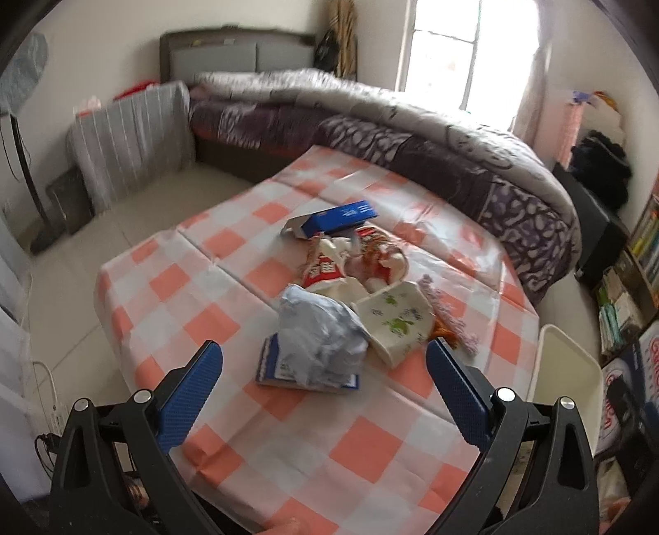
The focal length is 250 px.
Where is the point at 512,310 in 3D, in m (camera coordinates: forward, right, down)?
(0.334, 0.312, 0.063)

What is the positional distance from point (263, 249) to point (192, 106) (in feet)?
4.041

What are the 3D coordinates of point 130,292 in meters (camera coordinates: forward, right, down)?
(0.304, -0.297, 0.030)

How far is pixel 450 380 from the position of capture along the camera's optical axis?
83 mm

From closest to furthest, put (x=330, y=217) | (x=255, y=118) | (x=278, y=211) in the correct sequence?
(x=330, y=217) < (x=278, y=211) < (x=255, y=118)

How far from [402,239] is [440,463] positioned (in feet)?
1.170

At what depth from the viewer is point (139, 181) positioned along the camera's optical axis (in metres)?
1.011

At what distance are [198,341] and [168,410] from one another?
0.236 meters

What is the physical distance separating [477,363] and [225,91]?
4.914 feet

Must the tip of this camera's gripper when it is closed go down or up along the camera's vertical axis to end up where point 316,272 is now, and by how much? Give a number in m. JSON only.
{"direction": "up", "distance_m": 0.036}

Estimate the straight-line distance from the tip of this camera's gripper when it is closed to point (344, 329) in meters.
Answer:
0.084

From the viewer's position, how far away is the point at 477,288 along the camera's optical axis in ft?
1.191

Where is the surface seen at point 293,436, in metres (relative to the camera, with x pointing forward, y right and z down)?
(0.210, -0.030, 0.161)

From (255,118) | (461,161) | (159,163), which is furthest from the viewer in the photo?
(159,163)

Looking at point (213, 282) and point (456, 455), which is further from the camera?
point (213, 282)

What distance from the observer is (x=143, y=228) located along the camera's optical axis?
0.843 meters

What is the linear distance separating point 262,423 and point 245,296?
16.5 cm

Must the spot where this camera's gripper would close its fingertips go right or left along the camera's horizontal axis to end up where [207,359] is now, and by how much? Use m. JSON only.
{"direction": "left", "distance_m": 0.048}

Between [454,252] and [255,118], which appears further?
[255,118]

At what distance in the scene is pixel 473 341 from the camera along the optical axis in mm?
290

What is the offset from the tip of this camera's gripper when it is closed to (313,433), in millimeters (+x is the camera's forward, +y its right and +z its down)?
(84, -11, 124)

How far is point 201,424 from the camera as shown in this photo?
20.4cm

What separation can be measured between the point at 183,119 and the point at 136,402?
4.763 feet

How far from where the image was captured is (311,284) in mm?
285

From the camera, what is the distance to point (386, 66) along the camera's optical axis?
1971 mm

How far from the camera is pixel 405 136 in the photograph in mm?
630

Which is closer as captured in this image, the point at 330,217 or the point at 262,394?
the point at 262,394
